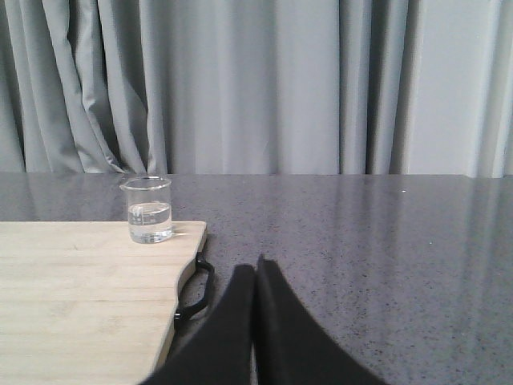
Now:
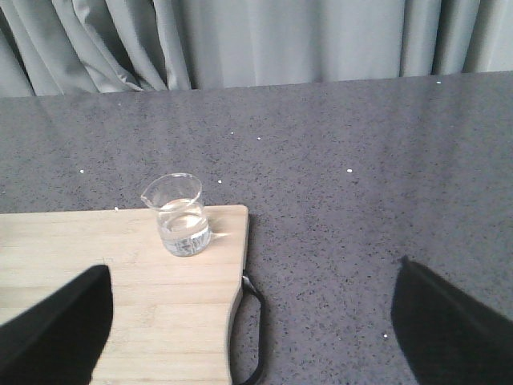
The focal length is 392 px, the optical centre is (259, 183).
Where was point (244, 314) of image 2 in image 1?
[195, 282]
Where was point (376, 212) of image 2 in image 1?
[314, 234]
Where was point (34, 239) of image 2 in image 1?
[11, 234]
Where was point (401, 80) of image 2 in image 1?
[340, 175]
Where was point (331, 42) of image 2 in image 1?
[285, 144]
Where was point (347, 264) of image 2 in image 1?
[287, 258]
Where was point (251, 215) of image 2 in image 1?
[209, 233]
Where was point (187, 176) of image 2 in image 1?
[160, 178]
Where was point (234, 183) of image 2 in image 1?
[196, 218]
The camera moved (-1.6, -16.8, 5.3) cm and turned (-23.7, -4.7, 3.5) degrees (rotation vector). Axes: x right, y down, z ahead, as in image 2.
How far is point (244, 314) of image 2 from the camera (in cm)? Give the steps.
In image 1: (195, 282)
Lens distortion: small
Corrected for the turn = (195, 282) rotated by (23.7, 4.7, -3.5) degrees = (230, 120)
Disparity in y = 120 - 314 = -194 px
Pixels from centre = 120 - 183 = -63 px
Depth = (focal length * move down - pixels from centre * move ahead) / disparity = (392 * (-16.8) - (-63) * 5.3) / (-194) = (-6585.6 - (-333.9)) / (-194) = -6251.7 / (-194) = 32.2 cm
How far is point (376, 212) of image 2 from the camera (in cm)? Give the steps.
In image 1: (314, 234)
Lens distortion: small
Corrected for the turn = (314, 234) rotated by (23.7, 4.7, -3.5) degrees = (348, 63)
Disparity in y = 63 - 212 = -149 px
Pixels from centre = 63 - 183 = -120 px
Depth = (focal length * move down - pixels from centre * move ahead) / disparity = (392 * (-16.8) - (-120) * 5.3) / (-149) = (-6585.6 - (-636)) / (-149) = -5949.6 / (-149) = 39.9 cm
